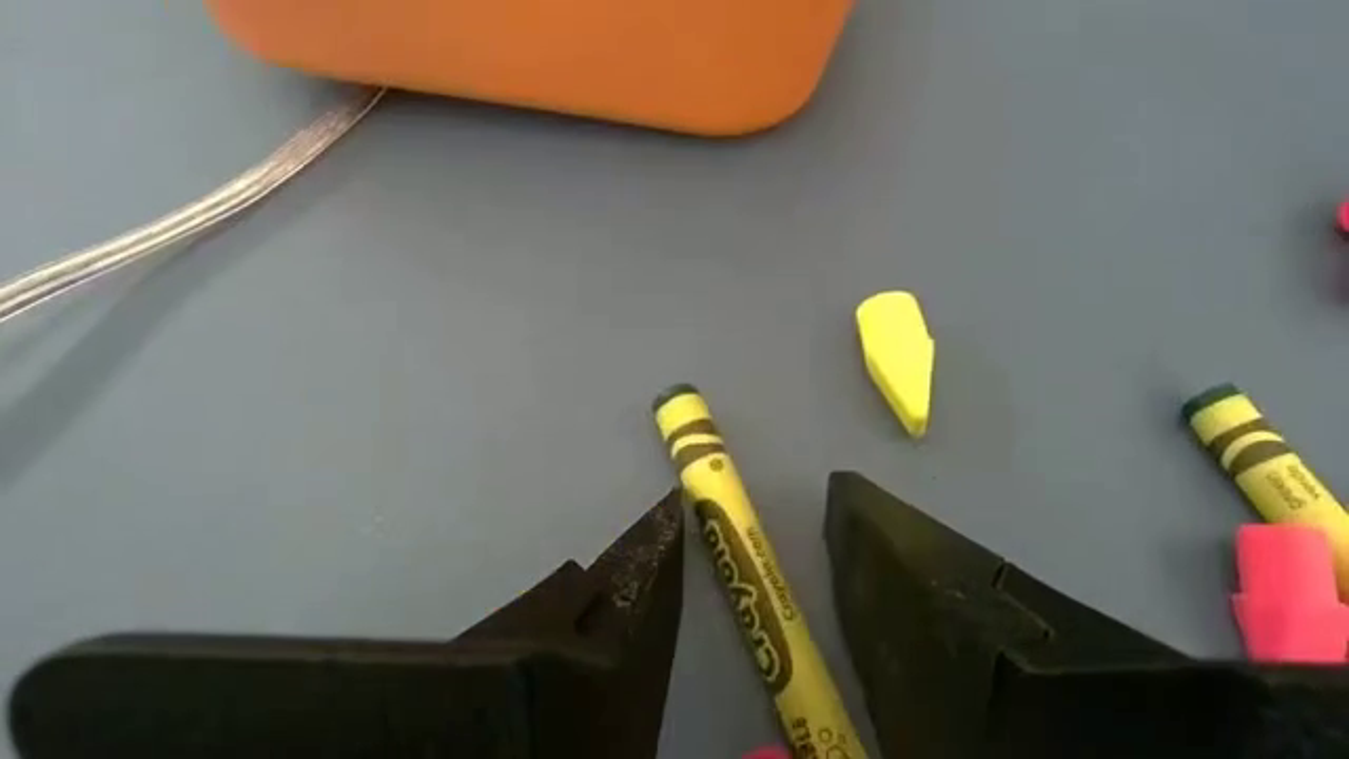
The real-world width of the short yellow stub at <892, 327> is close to 1.1 cm.
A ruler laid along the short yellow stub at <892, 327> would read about 2.6 cm.
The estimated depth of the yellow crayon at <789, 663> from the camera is 9.4 cm.
